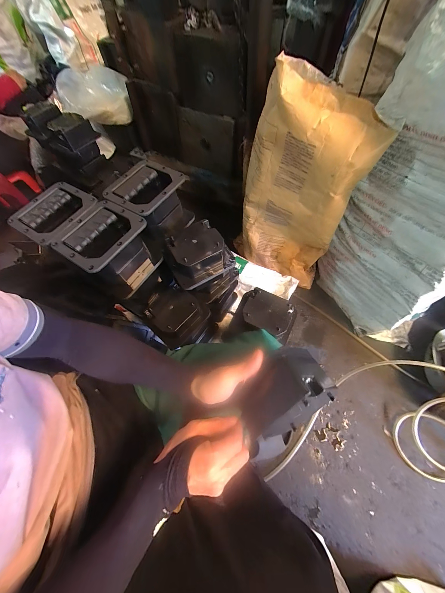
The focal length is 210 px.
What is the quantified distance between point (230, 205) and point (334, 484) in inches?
48.91

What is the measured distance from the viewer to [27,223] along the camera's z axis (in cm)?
46.2

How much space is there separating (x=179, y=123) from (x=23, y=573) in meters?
1.572

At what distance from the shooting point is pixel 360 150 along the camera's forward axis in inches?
19.75

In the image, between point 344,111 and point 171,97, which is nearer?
point 344,111

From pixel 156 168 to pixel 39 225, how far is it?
0.288 meters

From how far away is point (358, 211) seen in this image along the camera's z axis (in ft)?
2.124

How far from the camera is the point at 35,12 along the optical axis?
59.54 inches

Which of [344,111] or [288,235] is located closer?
[344,111]

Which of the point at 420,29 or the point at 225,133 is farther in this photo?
the point at 225,133

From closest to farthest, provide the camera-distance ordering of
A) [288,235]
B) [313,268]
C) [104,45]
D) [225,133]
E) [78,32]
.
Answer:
[288,235] < [313,268] < [225,133] < [104,45] < [78,32]

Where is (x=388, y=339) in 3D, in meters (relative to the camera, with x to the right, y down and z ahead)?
(0.638, 0.164, 0.826)

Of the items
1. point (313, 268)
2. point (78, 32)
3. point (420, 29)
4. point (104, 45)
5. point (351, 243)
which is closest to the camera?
point (420, 29)

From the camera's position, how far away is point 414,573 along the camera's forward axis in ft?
1.870

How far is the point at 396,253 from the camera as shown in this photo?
0.600 m

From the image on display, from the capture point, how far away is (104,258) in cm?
39.8

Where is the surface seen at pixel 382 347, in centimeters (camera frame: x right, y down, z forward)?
(61.0, 19.4, 81.7)

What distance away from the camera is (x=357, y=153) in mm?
505

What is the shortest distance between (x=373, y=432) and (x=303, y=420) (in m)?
0.238

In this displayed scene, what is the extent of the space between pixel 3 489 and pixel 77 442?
130mm

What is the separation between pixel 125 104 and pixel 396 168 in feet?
4.912

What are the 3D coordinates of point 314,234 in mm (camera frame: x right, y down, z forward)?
(309, -210, 722)

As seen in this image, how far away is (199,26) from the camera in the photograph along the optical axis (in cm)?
100.1
